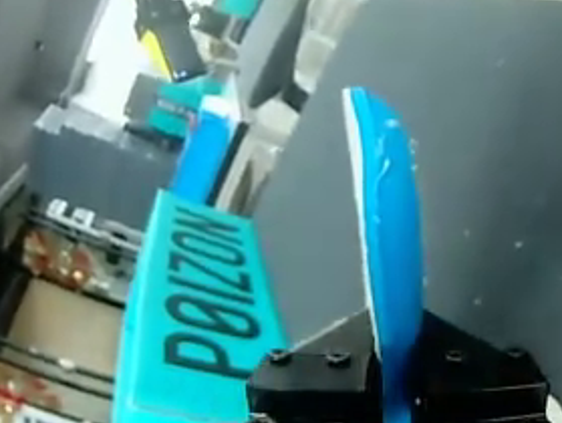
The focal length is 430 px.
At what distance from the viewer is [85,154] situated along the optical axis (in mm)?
1717

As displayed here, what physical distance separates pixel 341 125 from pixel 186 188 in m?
1.088

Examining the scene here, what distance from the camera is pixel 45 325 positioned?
3.545 meters

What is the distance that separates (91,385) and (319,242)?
253.4 cm

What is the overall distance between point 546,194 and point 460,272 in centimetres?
7.2

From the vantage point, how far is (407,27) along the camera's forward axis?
40.7 cm

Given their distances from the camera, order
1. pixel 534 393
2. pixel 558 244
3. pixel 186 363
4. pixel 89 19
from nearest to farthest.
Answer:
pixel 534 393, pixel 558 244, pixel 186 363, pixel 89 19

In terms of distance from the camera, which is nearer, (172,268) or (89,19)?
(172,268)

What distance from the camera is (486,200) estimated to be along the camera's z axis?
9.14 inches

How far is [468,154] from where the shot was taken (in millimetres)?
259

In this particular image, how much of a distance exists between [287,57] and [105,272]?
3568 millimetres

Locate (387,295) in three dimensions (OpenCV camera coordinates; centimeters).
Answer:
(2.3, 1.9, 9.1)

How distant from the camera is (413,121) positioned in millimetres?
336

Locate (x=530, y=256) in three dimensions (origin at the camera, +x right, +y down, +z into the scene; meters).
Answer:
(0.125, 0.026, 0.190)

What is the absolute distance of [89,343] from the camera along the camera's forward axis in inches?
143.48

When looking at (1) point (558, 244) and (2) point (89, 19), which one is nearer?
(1) point (558, 244)

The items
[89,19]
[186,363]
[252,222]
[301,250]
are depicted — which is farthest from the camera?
[89,19]

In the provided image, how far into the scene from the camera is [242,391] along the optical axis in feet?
1.135

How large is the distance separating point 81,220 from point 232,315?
4155 millimetres

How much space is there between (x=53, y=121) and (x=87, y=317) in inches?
110.21

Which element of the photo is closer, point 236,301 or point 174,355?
point 174,355

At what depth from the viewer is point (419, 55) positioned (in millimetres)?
362

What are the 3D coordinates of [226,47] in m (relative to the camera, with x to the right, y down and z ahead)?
(-0.769, -2.041, 5.148)
